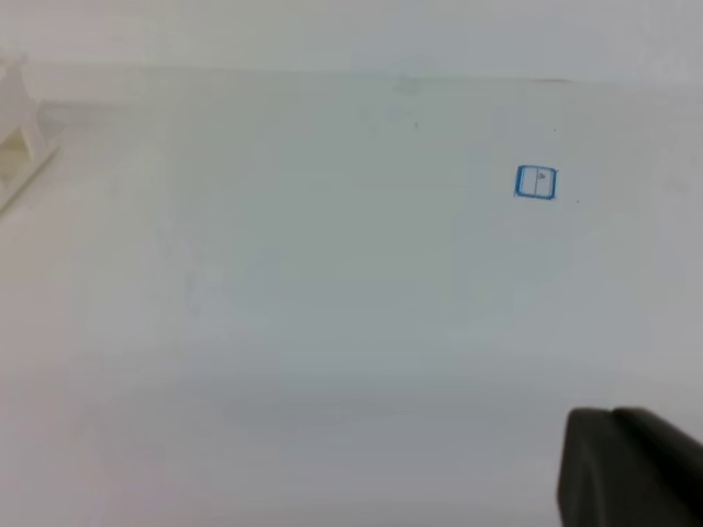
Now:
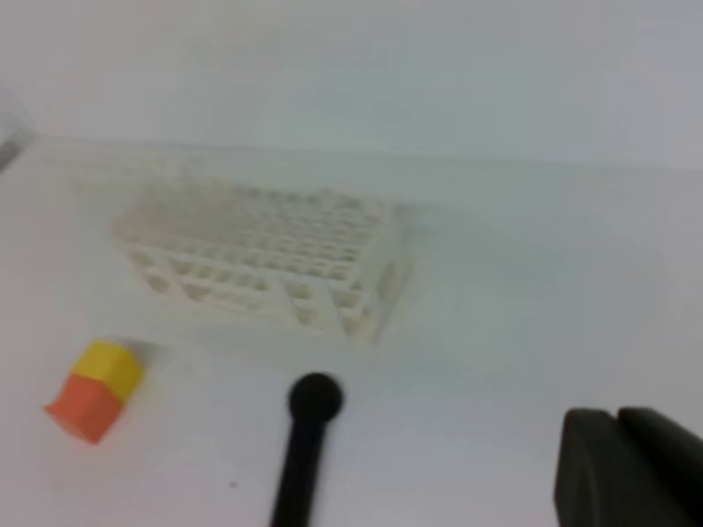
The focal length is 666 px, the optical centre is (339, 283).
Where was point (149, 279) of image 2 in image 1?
out of view
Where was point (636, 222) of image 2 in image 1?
[328, 113]
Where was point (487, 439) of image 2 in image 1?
[155, 311]
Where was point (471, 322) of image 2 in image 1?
[145, 200]
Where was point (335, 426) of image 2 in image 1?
out of view
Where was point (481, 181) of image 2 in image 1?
[165, 78]
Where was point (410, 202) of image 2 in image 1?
[77, 93]
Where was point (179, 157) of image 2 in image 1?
out of view
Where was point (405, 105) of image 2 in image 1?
out of view
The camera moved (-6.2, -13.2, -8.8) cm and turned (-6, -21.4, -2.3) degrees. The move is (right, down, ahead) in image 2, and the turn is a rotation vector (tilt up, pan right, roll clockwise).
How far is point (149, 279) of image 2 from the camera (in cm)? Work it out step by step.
In image 1: out of view, so can't triangulate
Estimated depth: about 60.4 cm
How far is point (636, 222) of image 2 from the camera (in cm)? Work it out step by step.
In image 1: (328, 113)
Lens distortion: small
With the camera's turn undone = (328, 113) rotated by (6, 21.4, 2.3) degrees = (601, 26)
Disparity in y = 26 - 222 = -196 px
Pixels from centre = 26 - 283 = -257 px
Depth = (focal length * move down - pixels from centre * move ahead) / disparity = (666 * (-13.2) - (-257) * (-8.8)) / (-196) = (-8791.2 - 2261.6) / (-196) = -11052.8 / (-196) = 56.4 cm
